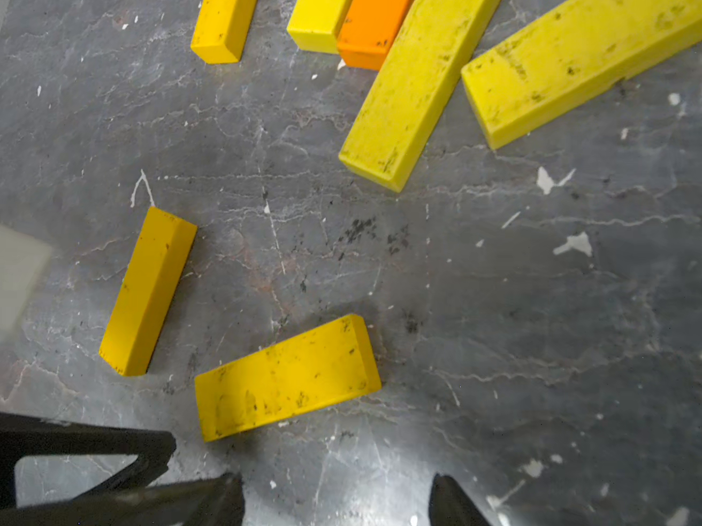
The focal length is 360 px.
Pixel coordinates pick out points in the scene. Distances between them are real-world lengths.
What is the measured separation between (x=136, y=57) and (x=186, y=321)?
0.20 meters

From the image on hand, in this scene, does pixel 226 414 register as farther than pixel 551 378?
Yes

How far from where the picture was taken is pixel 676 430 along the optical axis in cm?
10.6

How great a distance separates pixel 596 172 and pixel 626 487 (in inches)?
3.74

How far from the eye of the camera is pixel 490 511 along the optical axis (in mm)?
122

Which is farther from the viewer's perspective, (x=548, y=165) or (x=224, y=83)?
(x=224, y=83)

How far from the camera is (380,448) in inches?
5.57

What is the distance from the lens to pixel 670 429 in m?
0.11

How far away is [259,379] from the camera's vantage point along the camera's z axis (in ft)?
0.51

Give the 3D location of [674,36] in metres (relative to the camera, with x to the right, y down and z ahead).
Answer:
(0.099, -0.064, 0.117)

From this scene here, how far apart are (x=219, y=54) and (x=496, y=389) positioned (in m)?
0.22

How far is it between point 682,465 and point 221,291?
0.632ft

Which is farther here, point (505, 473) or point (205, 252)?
point (205, 252)

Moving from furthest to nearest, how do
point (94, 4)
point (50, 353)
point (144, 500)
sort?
1. point (94, 4)
2. point (50, 353)
3. point (144, 500)

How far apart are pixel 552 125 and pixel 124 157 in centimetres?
26.3

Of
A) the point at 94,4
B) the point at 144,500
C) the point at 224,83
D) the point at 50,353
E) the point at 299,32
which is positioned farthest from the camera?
the point at 94,4

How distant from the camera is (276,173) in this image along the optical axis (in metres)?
0.19

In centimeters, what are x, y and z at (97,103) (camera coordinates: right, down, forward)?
(-20.0, -11.6, 28.4)

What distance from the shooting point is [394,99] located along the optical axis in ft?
0.50

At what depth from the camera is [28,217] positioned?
0.30 m

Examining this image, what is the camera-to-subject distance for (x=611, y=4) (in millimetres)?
124

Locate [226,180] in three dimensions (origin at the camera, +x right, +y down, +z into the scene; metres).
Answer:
(-0.072, -0.043, 0.205)

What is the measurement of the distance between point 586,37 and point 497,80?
28mm
